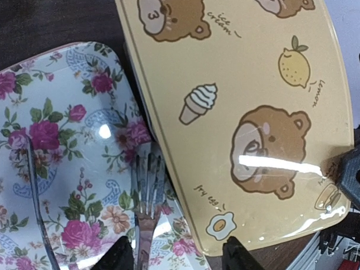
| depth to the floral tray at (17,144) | 11.4 centimetres |
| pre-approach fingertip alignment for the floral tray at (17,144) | left 11.8 centimetres, then up 3.9 centimetres |
